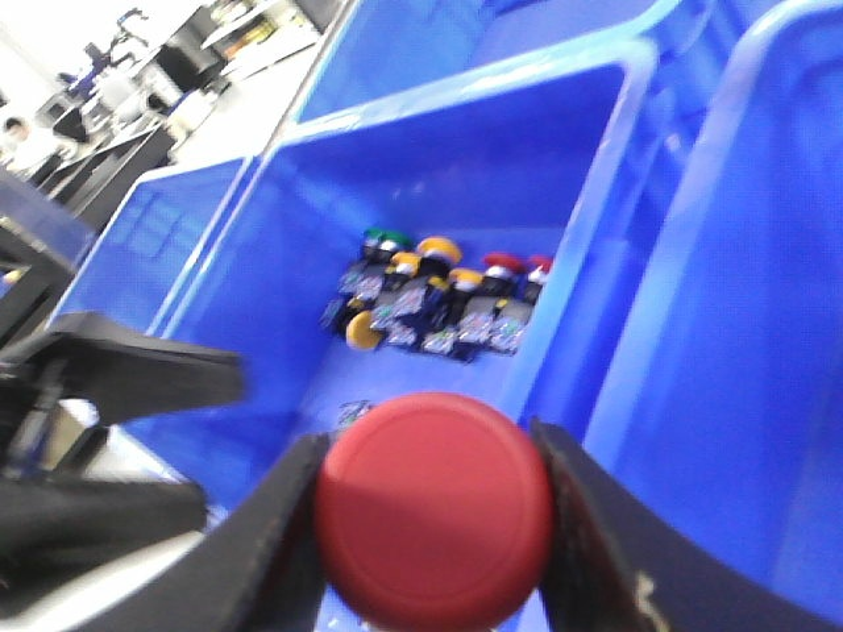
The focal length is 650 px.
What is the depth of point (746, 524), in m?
0.301
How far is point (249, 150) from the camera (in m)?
0.705
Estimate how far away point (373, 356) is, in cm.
64.1
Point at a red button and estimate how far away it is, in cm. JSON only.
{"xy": [435, 500], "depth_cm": 10.0}
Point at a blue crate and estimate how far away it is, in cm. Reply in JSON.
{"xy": [718, 418], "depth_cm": 27.8}
